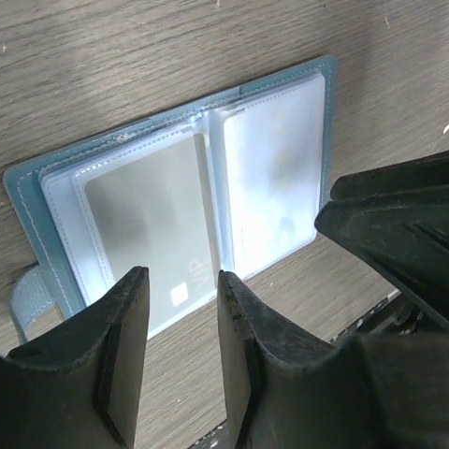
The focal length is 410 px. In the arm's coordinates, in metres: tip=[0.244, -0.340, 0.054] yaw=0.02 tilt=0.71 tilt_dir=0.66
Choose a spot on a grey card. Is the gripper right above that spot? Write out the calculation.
Grey card: at (148, 198)
Spot straight below the gripper: (146, 246)
Offset right in the picture: about 0.001 m
Offset up in the picture: about 0.021 m
Picture right, in the arm's axes = (cos(yaw), sin(yaw)) = (cos(0.02), sin(0.02)) = (1.000, 0.020)
Picture up, in the arm's axes = (-sin(yaw), cos(yaw)) = (-0.020, 1.000)
Move = offset right * picture right + offset up * picture up = 0.001 * (1.000, 0.020) + 0.021 * (-0.020, 1.000) = (0.001, 0.021) m
Target = tip + move = (0.244, -0.340) + (0.001, 0.021) = (0.245, -0.319) m
Length of the move = sqrt(0.001^2 + 0.021^2) = 0.021 m
Lined up (within 0.02 m)? 0.021 >= 0.02, so no
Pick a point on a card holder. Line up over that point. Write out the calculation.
Card holder: at (183, 195)
Spot straight below the gripper: (146, 246)
Offset right in the picture: about 0.017 m
Offset up in the picture: about 0.019 m
Picture right, in the arm's axes = (cos(yaw), sin(yaw)) = (cos(0.02), sin(0.02)) = (1.000, 0.020)
Picture up, in the arm's axes = (-sin(yaw), cos(yaw)) = (-0.020, 1.000)
Move = offset right * picture right + offset up * picture up = 0.017 * (1.000, 0.020) + 0.019 * (-0.020, 1.000) = (0.017, 0.019) m
Target = tip + move = (0.244, -0.340) + (0.017, 0.019) = (0.261, -0.321) m
Length of the move = sqrt(0.017^2 + 0.019^2) = 0.025 m
Lined up already (within 0.02 m)? 0.025 >= 0.02, so no
